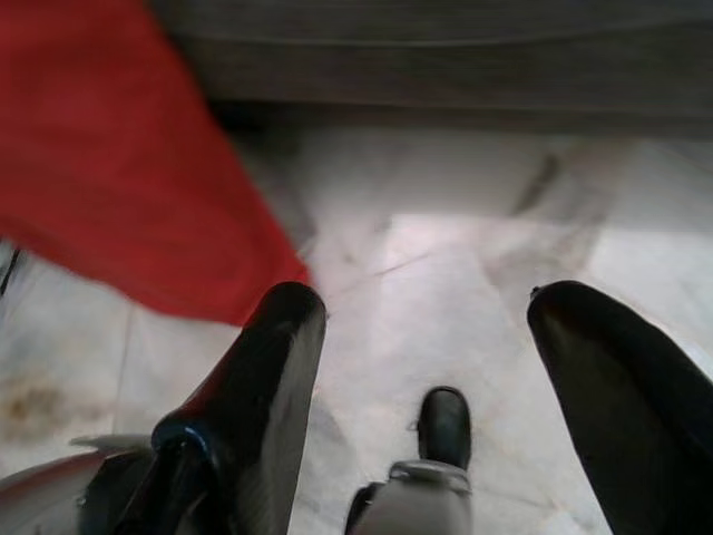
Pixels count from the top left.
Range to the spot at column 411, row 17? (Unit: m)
0.296 m
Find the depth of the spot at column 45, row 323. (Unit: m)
0.817 m
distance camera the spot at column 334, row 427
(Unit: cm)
64.9 cm
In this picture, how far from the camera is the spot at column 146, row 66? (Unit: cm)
32.2 cm
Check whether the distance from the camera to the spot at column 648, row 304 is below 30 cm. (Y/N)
N
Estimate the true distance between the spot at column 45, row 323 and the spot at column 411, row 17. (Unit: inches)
33.1 in
